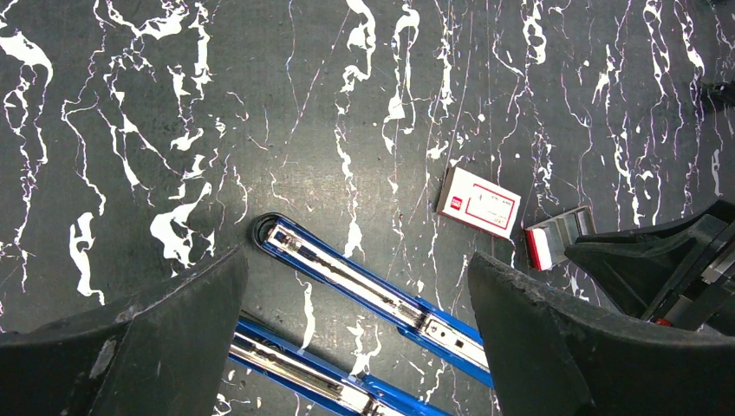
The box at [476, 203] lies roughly 7.4 inches from the fingertips.
